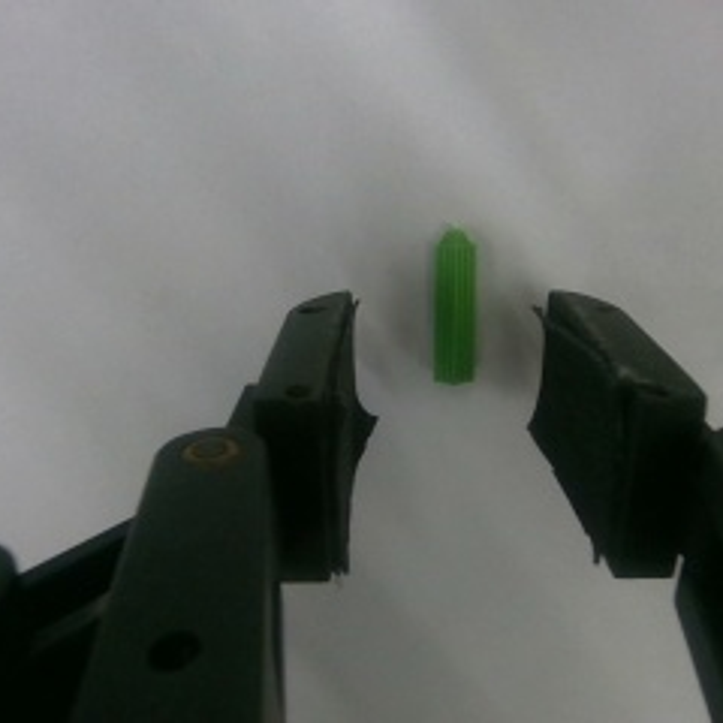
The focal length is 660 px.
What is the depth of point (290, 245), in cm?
11.2
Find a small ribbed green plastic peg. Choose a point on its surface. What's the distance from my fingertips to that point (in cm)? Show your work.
Where the fingertips would meet: at (454, 399), depth ≈ 11.2 cm
Small ribbed green plastic peg: at (453, 251), depth ≈ 10.7 cm
Forward = object depth − fingertip depth = 10.7 − 11.2 = -0.5 cm
Right of the fingertips ≈ -0.1 cm
Down from the fingertips ≈ -2.4 cm
Distance = √(forward² + right² + down²) = √((-0.5)² + (-0.1)² + (-2.4)²) = 2.5 cm
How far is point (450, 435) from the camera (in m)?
0.12
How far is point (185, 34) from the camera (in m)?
0.10
